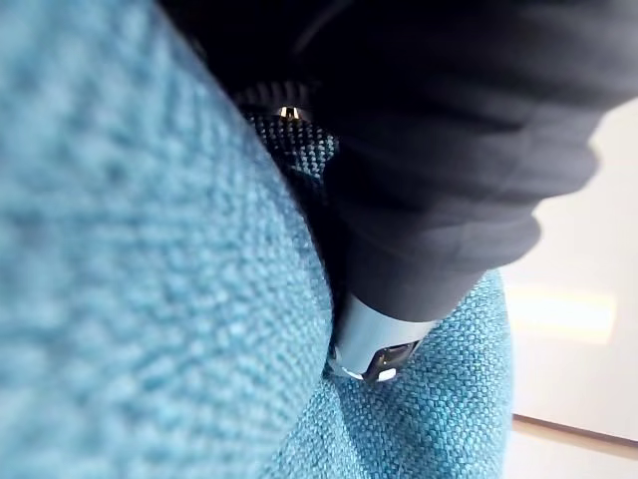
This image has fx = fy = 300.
Which object, the surface at x=503, y=148 or the surface at x=415, y=338, has more distance to the camera? the surface at x=415, y=338
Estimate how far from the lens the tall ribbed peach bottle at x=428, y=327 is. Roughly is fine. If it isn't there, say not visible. not visible
Range to the blue weave at x=121, y=299? Roughly is fine. If it isn't there, say not visible. 42 mm
